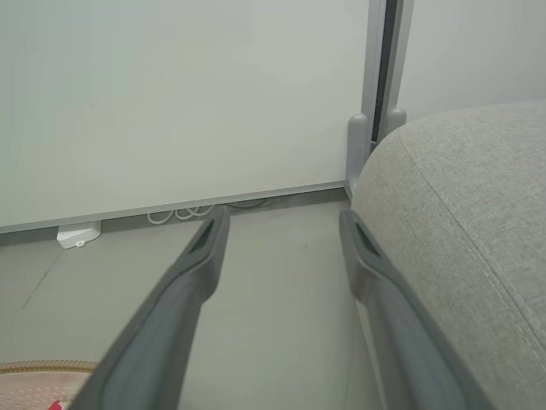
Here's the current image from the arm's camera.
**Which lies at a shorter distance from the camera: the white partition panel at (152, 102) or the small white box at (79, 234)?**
white partition panel

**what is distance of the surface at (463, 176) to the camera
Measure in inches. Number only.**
8

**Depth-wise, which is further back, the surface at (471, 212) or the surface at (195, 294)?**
surface at (471, 212)

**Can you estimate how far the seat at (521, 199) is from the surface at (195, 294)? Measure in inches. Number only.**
8

